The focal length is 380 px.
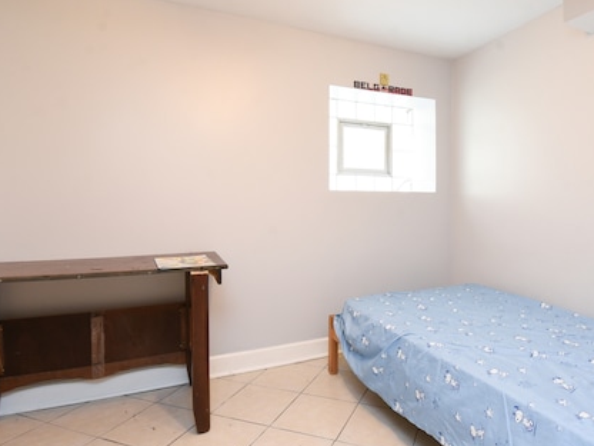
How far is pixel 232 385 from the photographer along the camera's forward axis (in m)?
2.60

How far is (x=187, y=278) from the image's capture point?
98.1 inches

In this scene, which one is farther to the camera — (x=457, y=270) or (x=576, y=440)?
(x=457, y=270)

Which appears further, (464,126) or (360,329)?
(464,126)

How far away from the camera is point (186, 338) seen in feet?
8.30

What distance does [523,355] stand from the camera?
156 cm

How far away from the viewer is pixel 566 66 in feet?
7.05

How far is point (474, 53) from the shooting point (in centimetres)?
293

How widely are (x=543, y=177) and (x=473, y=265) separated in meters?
0.97

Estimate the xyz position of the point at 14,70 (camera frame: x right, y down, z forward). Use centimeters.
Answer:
(-153, -85, 238)

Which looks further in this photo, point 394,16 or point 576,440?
point 394,16

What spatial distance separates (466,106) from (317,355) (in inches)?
93.5

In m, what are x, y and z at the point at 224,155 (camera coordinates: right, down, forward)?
(-0.46, -0.46, 2.69)

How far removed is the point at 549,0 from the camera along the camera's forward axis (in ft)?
6.94

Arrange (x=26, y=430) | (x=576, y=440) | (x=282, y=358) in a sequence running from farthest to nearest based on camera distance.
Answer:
1. (x=282, y=358)
2. (x=26, y=430)
3. (x=576, y=440)

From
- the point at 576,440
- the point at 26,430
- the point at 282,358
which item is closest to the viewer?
the point at 576,440

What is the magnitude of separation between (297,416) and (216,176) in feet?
5.16

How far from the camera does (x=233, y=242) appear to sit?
274 centimetres

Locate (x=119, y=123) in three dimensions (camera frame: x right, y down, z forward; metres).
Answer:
(-1.06, -0.61, 2.52)

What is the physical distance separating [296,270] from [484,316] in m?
1.35

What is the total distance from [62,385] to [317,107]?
2366mm

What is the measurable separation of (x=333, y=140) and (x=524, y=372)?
7.12 ft

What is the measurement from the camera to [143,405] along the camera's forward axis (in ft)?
8.03
